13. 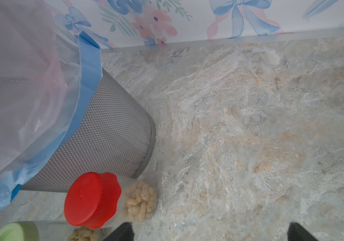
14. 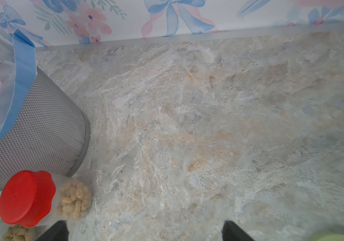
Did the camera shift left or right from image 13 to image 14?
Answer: right
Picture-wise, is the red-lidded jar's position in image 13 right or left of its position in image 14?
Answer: right
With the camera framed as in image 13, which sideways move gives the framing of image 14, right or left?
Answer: right
